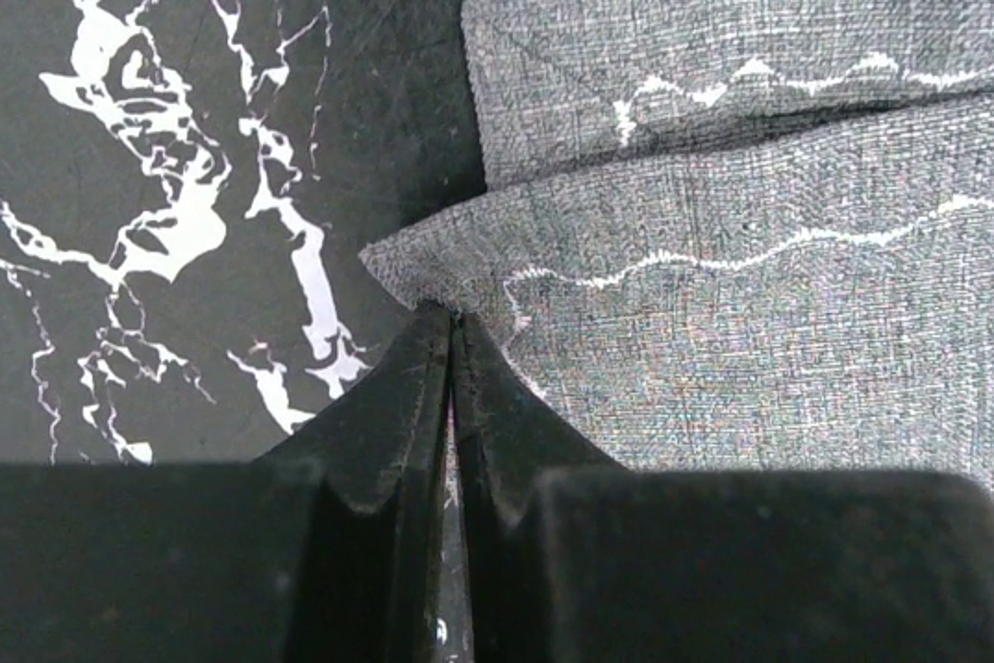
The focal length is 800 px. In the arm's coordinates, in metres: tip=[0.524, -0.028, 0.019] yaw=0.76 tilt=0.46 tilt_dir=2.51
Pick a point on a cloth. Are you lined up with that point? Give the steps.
Cloth: at (893, 273)
Going straight down, the gripper lands at: (448, 319)
Error right in the image ~ 0.077 m
Error up in the image ~ 0.014 m
Image right, in the arm's axes = (cos(yaw), sin(yaw)) = (cos(0.76), sin(0.76)) = (0.725, 0.689)
Image up, in the arm's axes = (-sin(yaw), cos(yaw)) = (-0.689, 0.725)
Move = error right * image right + error up * image up = 0.077 * (0.725, 0.689) + 0.014 * (-0.689, 0.725) = (0.046, 0.063) m
Goal = tip + move = (0.524, -0.028) + (0.046, 0.063) = (0.570, 0.035) m
Length of the move = sqrt(0.046**2 + 0.063**2) = 0.078 m
Lined up (within 0.02 m)? 0.078 >= 0.02, so no
